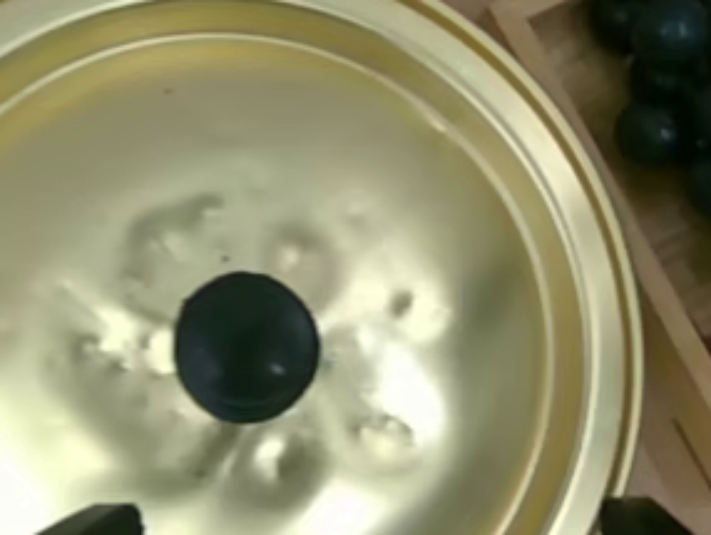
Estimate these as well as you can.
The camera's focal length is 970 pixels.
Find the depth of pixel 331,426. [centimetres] 19.3 centimetres.
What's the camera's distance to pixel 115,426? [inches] 7.4 inches.
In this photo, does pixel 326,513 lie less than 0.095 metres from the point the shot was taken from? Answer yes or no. No.
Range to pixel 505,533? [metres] 0.200 metres.
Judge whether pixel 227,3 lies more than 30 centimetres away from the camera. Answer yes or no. No.
